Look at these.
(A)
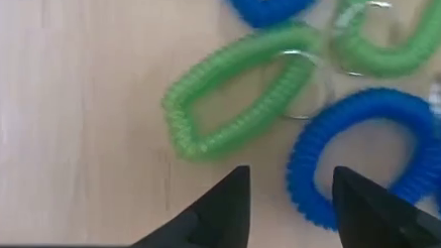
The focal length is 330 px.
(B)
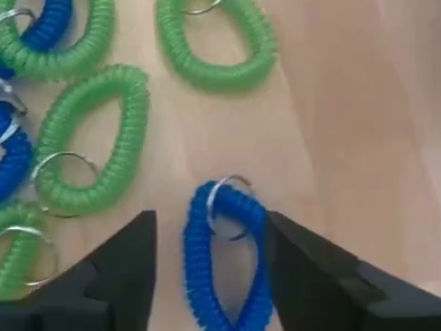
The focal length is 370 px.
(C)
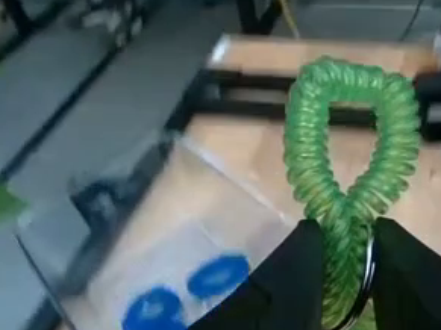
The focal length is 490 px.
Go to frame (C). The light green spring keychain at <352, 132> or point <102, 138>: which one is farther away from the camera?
Point <102, 138>.
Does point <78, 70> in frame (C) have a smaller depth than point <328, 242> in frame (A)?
Nope.
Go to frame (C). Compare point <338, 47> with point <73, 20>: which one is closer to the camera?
Point <338, 47>.
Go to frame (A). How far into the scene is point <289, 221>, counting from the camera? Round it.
0.12 m.
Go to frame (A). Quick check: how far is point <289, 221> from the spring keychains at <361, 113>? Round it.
0.05 m.
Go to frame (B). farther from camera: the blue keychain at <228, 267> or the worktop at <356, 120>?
The worktop.
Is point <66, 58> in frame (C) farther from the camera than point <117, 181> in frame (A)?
Yep.
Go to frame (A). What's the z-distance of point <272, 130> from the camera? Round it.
0.12 m.
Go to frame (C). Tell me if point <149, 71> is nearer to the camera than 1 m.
Nope.
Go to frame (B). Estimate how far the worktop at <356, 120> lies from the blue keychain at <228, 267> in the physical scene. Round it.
0.09 m.
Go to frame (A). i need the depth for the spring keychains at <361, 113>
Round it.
0.11 m.
